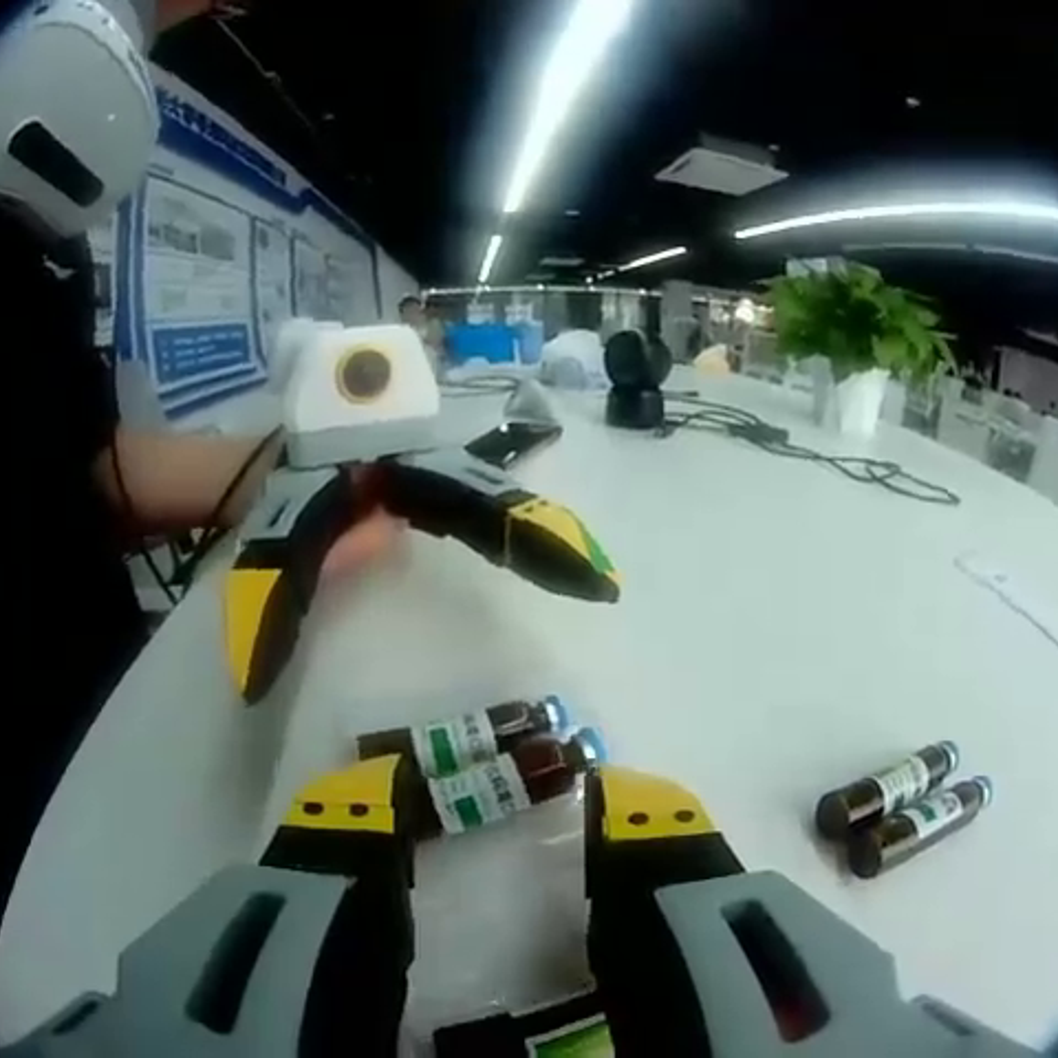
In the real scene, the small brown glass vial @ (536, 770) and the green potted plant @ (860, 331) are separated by 80.0 cm, point to point.
